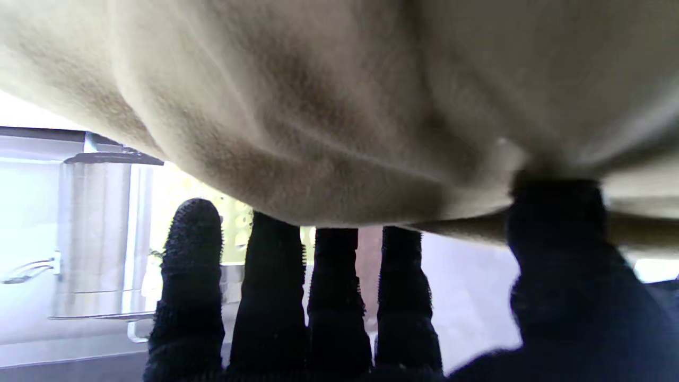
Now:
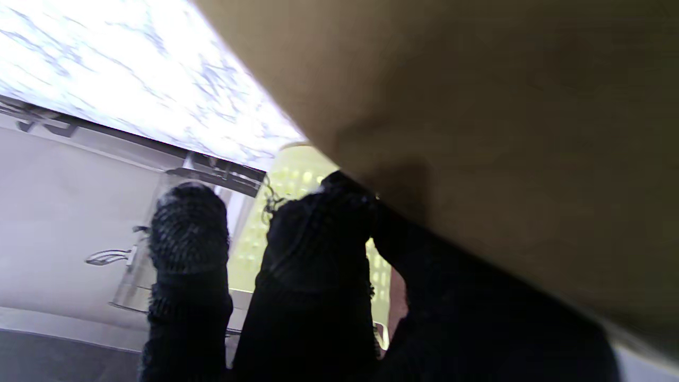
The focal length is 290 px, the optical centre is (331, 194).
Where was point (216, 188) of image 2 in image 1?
[133, 166]
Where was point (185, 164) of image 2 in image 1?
[86, 148]
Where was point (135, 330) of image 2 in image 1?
[88, 337]
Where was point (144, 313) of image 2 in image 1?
[93, 317]
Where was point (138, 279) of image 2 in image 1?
[74, 285]
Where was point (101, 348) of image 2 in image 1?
[55, 364]
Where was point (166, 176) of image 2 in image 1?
[66, 166]
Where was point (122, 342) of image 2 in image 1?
[78, 352]
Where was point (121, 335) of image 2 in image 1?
[74, 345]
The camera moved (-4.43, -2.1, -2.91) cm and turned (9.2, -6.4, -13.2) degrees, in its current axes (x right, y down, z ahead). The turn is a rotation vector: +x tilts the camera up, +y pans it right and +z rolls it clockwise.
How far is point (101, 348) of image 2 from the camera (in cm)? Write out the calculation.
Same point in image 1: (55, 364)
Lens distortion: too large to triangulate
Depth by eye ≈ 43.2 cm
